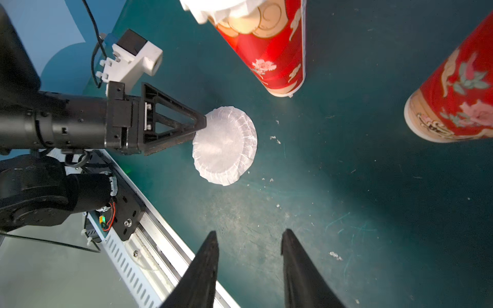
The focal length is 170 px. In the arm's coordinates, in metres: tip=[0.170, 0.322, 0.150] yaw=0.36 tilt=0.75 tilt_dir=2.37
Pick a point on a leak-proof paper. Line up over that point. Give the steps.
Leak-proof paper: at (225, 148)
Going straight down, the gripper lands at: (287, 210)
Gap right in the image ≈ -0.091 m
Gap up in the image ≈ 0.081 m
Image right, in the arm's axes = (cos(yaw), sin(yaw)) = (cos(0.36), sin(0.36)) = (0.936, 0.352)
Image up, in the arm's axes = (-sin(yaw), cos(yaw)) = (-0.352, 0.936)
Move = gap right × image right + gap up × image up = -0.091 × (0.936, 0.352) + 0.081 × (-0.352, 0.936) = (-0.114, 0.044) m
Target = tip + move = (0.170, 0.322) + (-0.114, 0.044) = (0.056, 0.366) m
Distance to move = √((-0.114)² + 0.044²) = 0.122 m
Lined up before moving (within 0.02 m)? 0.122 ≥ 0.02, so no
